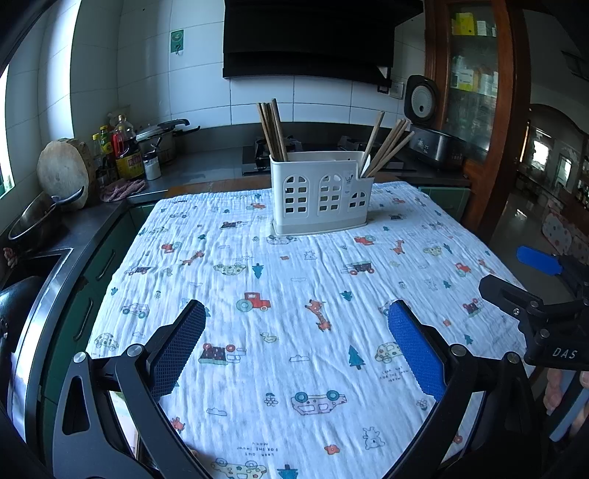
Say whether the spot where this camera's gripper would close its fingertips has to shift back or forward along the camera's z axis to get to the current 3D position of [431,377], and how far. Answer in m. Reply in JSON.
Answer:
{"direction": "back", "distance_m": 0.071}

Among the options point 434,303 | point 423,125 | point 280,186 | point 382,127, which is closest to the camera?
point 434,303

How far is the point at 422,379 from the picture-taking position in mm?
64

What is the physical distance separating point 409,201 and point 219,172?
2.092ft

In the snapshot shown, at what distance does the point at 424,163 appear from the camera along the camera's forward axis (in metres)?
1.018

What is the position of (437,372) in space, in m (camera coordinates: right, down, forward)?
(0.048, 0.046, 0.057)

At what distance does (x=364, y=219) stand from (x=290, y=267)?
0.201m

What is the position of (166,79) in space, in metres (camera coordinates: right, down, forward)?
(-0.666, -0.809, 0.804)

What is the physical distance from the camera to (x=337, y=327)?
26.5 cm

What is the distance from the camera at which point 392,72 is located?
0.988m

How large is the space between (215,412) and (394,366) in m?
0.203

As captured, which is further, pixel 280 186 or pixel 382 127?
pixel 382 127

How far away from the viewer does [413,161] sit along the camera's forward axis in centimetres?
101.0

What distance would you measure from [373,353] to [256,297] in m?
0.170

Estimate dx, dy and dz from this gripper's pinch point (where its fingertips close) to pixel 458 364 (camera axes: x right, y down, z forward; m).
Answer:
(0.055, 0.008, -0.077)

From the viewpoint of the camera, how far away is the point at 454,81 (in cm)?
85.8

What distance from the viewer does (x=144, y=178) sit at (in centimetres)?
75.6

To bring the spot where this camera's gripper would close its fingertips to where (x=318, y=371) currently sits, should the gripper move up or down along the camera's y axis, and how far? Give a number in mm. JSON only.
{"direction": "down", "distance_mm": 111}

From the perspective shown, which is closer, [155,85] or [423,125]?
[155,85]

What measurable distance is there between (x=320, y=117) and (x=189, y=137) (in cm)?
70.9

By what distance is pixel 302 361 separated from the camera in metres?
0.227

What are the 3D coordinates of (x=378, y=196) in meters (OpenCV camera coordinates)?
(0.221, -0.115, 0.587)

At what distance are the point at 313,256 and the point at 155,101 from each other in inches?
46.20

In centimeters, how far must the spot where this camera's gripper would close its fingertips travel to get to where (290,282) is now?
19.9

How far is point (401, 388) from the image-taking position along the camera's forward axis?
0.190 m

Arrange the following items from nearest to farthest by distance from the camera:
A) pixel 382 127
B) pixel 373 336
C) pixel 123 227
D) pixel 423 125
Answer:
pixel 373 336 → pixel 123 227 → pixel 423 125 → pixel 382 127

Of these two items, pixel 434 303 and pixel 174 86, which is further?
pixel 174 86
